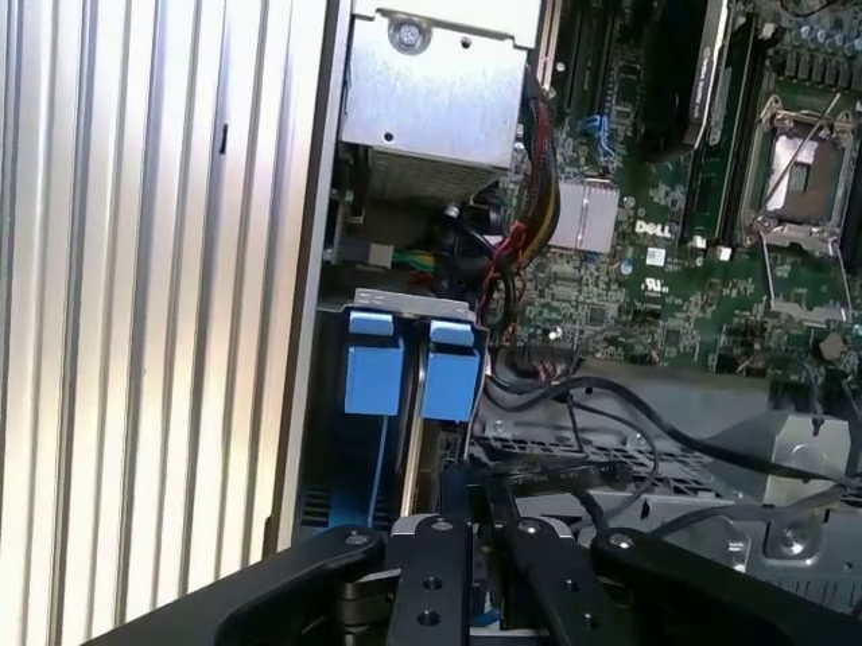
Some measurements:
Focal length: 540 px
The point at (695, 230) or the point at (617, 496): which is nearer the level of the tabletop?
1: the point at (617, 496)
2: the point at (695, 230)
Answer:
2
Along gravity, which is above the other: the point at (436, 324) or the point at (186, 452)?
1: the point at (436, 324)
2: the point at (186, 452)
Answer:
1
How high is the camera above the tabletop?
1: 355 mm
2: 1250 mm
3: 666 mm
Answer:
1
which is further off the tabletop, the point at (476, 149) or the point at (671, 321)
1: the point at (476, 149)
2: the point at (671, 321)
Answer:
1
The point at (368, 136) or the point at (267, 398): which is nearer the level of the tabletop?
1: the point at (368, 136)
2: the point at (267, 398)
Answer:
2
